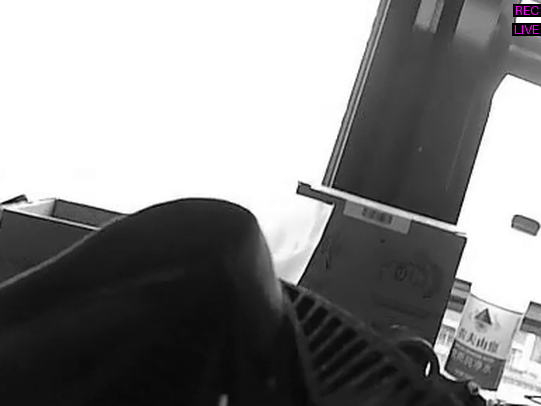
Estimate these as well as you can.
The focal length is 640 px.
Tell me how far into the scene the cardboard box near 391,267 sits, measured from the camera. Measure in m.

Close to 0.813 metres.

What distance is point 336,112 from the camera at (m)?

It's roughly 1.132 metres from the lens.

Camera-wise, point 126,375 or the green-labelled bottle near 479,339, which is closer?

Point 126,375 is closest.

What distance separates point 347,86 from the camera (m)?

I'd estimate 1.130 metres.

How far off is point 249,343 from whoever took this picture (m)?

Point 249,343 sits about 0.126 metres away.

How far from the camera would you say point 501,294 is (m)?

Roughly 0.813 metres from the viewpoint.

